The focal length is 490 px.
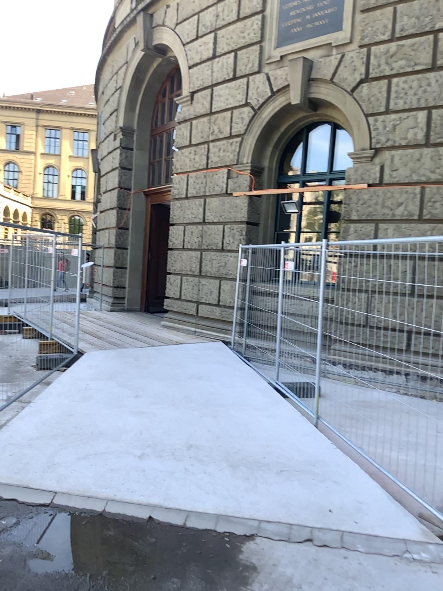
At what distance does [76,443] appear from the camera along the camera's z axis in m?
4.22

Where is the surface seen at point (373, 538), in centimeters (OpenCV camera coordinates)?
(98, 159, 313)

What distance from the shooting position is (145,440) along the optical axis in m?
4.32

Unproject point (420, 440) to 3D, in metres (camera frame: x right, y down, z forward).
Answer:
(1.89, 1.44, 4.65)

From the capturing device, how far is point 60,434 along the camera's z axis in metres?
4.38

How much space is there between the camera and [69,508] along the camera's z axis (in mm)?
3297

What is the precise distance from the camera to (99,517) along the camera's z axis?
10.5ft

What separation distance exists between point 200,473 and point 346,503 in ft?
3.62

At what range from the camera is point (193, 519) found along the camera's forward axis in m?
3.24

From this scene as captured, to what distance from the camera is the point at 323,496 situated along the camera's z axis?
3574 mm

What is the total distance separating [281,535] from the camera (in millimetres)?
3111

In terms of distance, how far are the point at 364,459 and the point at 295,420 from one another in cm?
86

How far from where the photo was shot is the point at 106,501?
3.36 m

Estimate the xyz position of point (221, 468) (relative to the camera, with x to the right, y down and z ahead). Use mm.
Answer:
(7, 1434, 3920)
